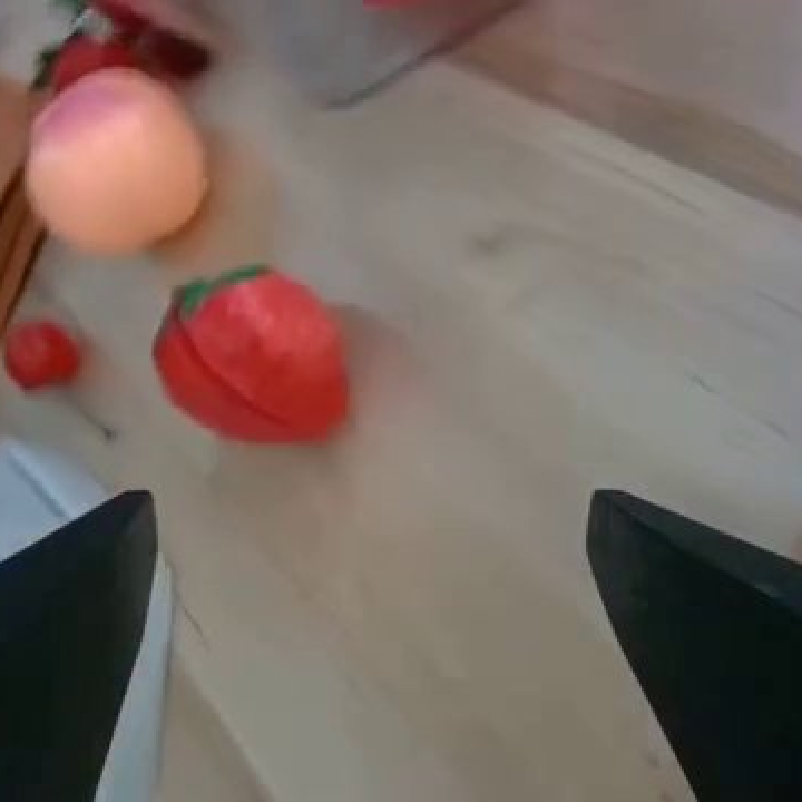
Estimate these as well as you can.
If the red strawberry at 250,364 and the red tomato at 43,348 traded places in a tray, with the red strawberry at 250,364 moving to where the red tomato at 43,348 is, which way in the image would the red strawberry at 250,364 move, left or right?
left

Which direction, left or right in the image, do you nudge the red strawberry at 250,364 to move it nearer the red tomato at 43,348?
left

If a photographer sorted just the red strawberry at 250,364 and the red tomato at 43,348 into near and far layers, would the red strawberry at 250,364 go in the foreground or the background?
the foreground

